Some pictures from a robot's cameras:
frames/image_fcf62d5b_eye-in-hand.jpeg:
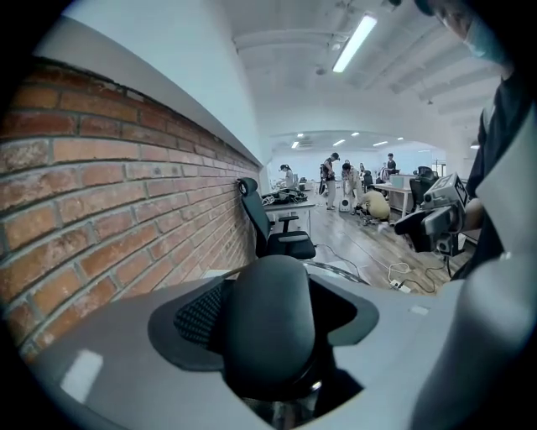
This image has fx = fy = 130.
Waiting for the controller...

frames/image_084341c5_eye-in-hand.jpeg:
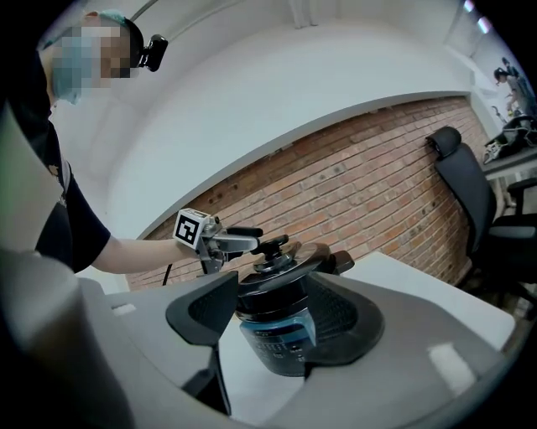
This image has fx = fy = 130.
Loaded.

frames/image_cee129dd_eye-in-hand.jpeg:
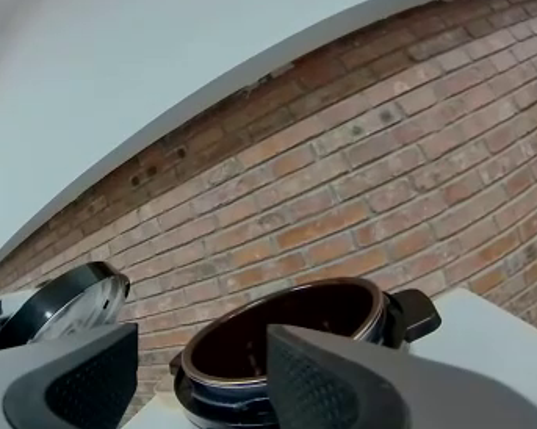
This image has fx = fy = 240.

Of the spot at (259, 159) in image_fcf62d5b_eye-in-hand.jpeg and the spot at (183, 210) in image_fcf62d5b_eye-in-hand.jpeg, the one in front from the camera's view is the spot at (183, 210) in image_fcf62d5b_eye-in-hand.jpeg.
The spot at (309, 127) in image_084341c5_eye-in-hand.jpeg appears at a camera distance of 0.53 m.
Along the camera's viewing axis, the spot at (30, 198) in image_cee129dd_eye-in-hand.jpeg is 0.61 m out.
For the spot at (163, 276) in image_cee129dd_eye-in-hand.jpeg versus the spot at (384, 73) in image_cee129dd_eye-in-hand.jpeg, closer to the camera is the spot at (384, 73) in image_cee129dd_eye-in-hand.jpeg.
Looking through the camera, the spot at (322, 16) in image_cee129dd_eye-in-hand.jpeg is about 0.45 m away.
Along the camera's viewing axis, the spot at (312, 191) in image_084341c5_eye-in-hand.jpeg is 0.60 m out.
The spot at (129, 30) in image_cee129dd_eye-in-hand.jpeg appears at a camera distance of 0.53 m.
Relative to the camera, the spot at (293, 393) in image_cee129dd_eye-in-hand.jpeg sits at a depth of 0.08 m.
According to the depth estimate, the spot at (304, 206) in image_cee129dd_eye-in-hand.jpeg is 0.60 m from the camera.
